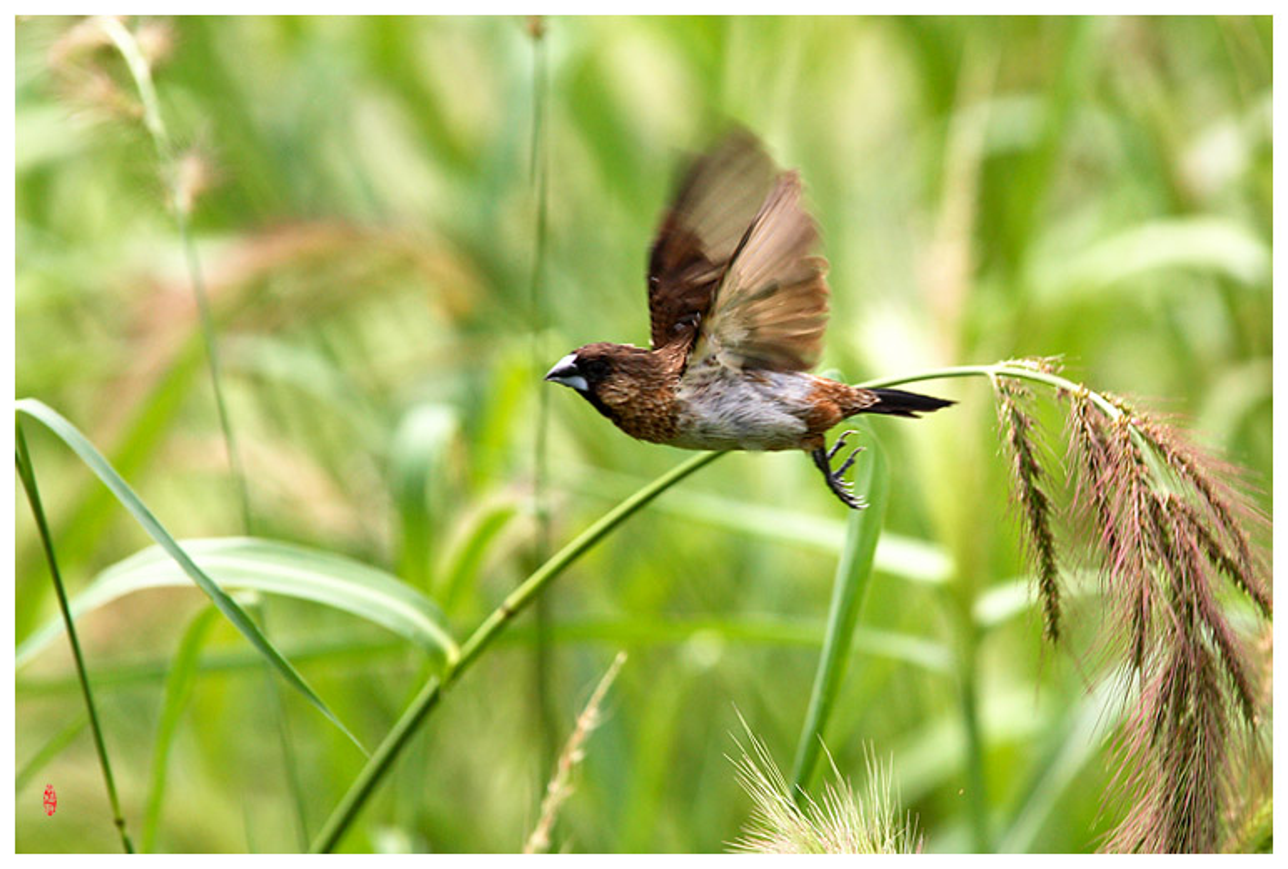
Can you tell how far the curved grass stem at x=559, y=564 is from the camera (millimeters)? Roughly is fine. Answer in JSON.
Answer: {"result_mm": 466}
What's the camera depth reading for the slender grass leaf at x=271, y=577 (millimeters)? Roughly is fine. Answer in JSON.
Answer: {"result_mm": 543}
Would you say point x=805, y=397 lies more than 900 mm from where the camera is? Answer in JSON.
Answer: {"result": false}
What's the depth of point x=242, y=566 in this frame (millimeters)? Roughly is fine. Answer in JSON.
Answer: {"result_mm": 543}
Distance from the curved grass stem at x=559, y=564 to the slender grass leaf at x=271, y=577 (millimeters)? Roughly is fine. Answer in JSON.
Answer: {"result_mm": 116}
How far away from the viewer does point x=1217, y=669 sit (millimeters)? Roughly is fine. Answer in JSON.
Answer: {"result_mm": 464}
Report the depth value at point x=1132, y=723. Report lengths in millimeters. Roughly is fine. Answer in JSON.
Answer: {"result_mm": 478}
